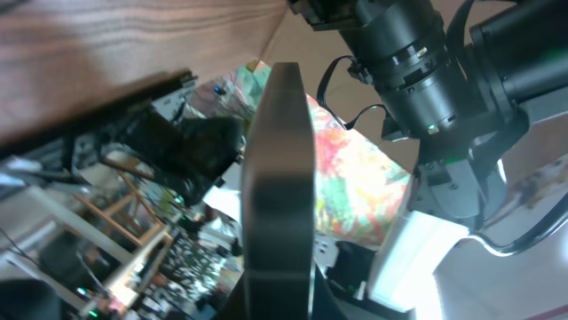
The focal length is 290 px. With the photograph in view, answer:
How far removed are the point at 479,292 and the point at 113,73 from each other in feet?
9.726

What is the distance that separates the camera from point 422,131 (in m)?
0.209

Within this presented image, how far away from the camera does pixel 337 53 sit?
2.521 ft

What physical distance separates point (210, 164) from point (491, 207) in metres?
0.294

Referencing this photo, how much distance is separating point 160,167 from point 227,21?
11.13 inches

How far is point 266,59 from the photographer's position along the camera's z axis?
2.775 feet

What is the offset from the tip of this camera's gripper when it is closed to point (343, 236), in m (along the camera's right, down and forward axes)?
(0.617, 0.753, 2.930)

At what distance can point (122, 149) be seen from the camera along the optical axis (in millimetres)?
383

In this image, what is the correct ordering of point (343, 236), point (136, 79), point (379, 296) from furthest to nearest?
1. point (343, 236)
2. point (136, 79)
3. point (379, 296)

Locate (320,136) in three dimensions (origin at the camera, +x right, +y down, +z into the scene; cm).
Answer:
(31.5, -21.3, 249.7)

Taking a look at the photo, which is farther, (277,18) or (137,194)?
(137,194)

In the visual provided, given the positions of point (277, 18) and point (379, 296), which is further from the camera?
point (277, 18)

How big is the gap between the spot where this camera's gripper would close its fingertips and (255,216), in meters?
0.047

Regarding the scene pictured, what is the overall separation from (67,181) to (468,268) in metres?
2.794

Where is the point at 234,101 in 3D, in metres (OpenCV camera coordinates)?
(-0.414, -0.493, 2.400)

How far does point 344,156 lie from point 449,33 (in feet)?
7.820

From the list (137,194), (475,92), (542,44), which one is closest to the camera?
(542,44)

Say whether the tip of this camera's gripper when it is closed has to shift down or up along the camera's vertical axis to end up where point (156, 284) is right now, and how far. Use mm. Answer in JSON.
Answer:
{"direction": "down", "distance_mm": 683}

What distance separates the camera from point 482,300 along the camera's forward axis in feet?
7.787

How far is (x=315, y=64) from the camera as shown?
2.641 feet

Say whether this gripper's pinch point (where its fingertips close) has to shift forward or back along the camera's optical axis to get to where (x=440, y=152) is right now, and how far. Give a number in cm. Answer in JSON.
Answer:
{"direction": "forward", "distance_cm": 11.4}

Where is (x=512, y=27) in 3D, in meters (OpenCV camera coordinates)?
(0.131, -0.077, 0.164)

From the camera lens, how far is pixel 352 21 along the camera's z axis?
0.559 feet

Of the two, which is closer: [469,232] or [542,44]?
[542,44]

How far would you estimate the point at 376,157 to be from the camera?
245.2 cm

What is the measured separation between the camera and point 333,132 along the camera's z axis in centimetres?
243.9

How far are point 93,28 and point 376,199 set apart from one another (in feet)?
8.747
